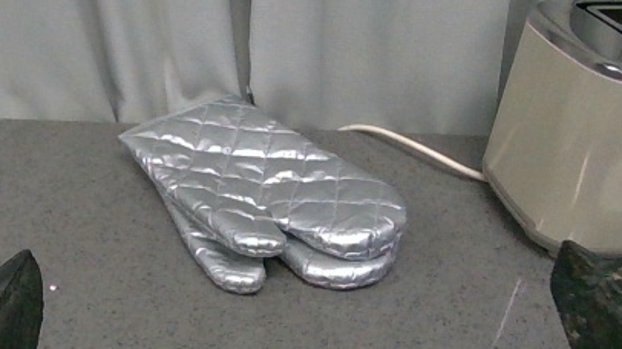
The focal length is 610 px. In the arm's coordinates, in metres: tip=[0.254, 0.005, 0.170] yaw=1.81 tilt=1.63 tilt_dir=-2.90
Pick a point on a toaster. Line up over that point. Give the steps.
Toaster: pixel (602, 159)
Where the gripper would land: below the picture
Error right in the picture ~ 0.273 m
Error up in the picture ~ 0.321 m
Picture right, in the arm's axes = (cos(yaw), sin(yaw)) = (cos(1.81), sin(1.81)) = (-0.237, 0.972)
Picture up, in the arm's axes = (-sin(yaw), cos(yaw)) = (-0.972, -0.237)
Move = error right * picture right + error up * picture up = 0.273 * (-0.237, 0.972) + 0.321 * (-0.972, -0.237) = (-0.377, 0.189) m
New position = tip + move = (0.254, 0.005) + (-0.377, 0.189) = (-0.123, 0.194) m
Distance to move = sqrt((-0.377)**2 + 0.189**2) = 0.422 m
Lined up before the move (within 0.02 m)? 0.422 >= 0.02, so no
